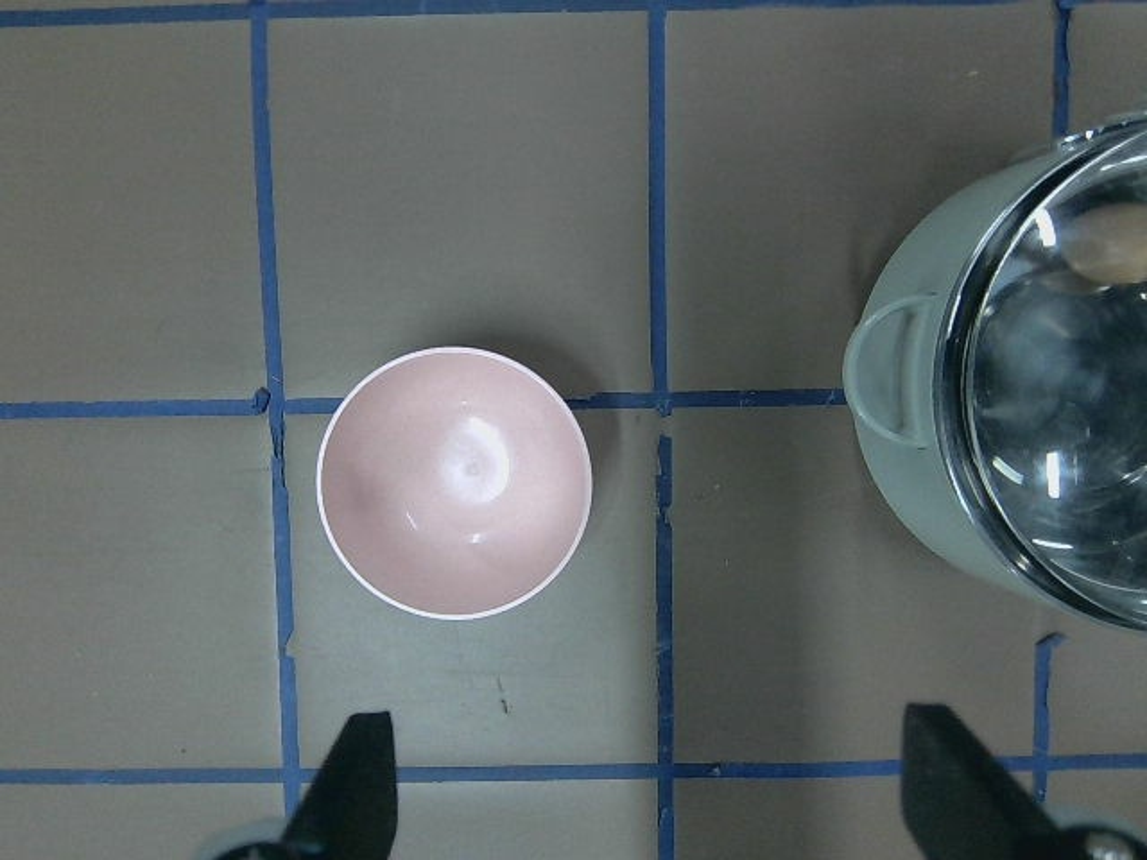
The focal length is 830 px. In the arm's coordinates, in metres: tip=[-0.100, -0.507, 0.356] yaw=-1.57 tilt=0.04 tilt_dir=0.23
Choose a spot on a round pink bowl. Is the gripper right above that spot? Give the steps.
Round pink bowl: pixel (456, 482)
Where the gripper would land: (604, 486)
Error right in the picture ~ -0.092 m
Error up in the picture ~ 0.004 m
Picture right, in the arm's axes = (cos(yaw), sin(yaw)) = (cos(-1.57), sin(-1.57)) = (0.001, -1.000)
Picture up, in the arm's axes = (-sin(yaw), cos(yaw)) = (1.000, 0.001)
Move = error right * picture right + error up * picture up = -0.092 * (0.001, -1.000) + 0.004 * (1.000, 0.001) = (0.004, 0.092) m
Target = tip + move = (-0.100, -0.507) + (0.004, 0.092) = (-0.096, -0.415) m
Length of the move = sqrt(0.004**2 + 0.092**2) = 0.092 m
Lined up (within 0.02 m)? 0.092 >= 0.02, so no
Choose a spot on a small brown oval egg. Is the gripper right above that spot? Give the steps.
Small brown oval egg: pixel (1104, 240)
Where the gripper would land: (604, 486)
Error right in the picture ~ 0.262 m
Error up in the picture ~ 0.137 m
Picture right, in the arm's axes = (cos(yaw), sin(yaw)) = (cos(-1.57), sin(-1.57)) = (0.001, -1.000)
Picture up, in the arm's axes = (-sin(yaw), cos(yaw)) = (1.000, 0.001)
Move = error right * picture right + error up * picture up = 0.262 * (0.001, -1.000) + 0.137 * (1.000, 0.001) = (0.137, -0.262) m
Target = tip + move = (-0.100, -0.507) + (0.137, -0.262) = (0.037, -0.769) m
Length of the move = sqrt(0.137**2 + (-0.262)**2) = 0.296 m
Lined up (within 0.02 m)? 0.296 >= 0.02, so no
